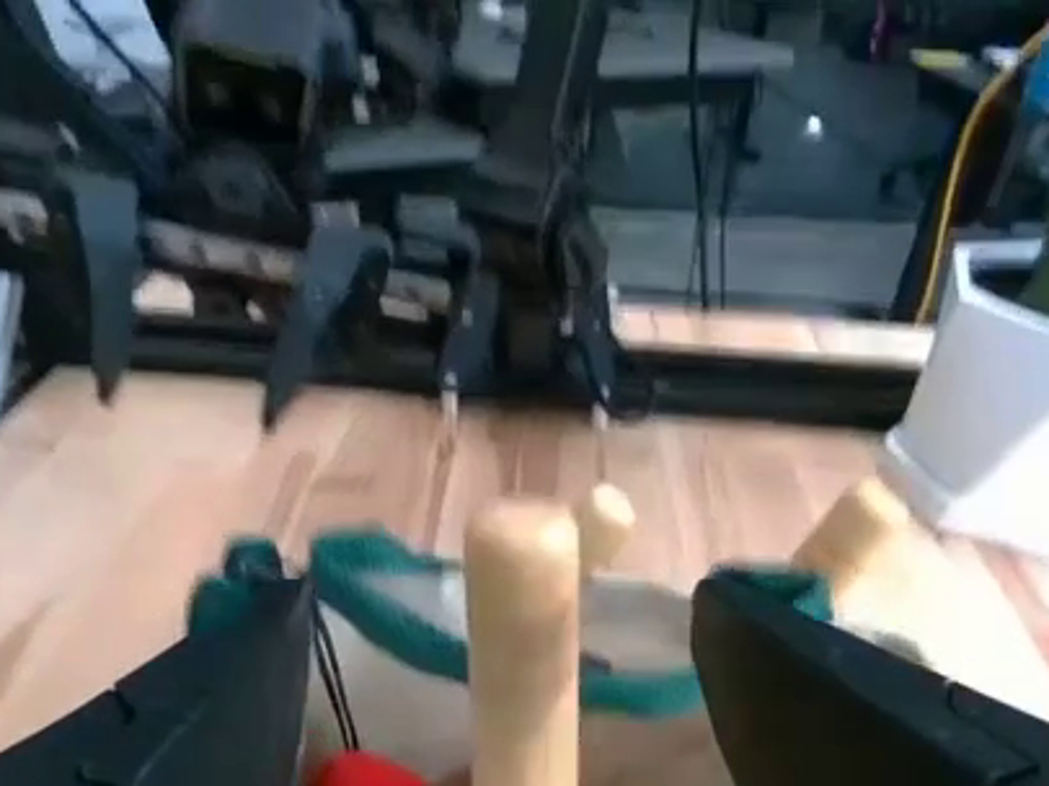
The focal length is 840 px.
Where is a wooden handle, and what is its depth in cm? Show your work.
Position in the image: (520, 559)
Edges: (474, 716), (577, 716)
Span in pixels = 577 - 474 = 103 px
Real span ≈ 1.4 cm
Distance from the camera = focal length * real span / span in pixels = 840 * 1.4 / 103 = 11.4 cm
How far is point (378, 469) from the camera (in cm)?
53.7
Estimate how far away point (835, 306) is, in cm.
276.9
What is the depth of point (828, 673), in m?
0.076
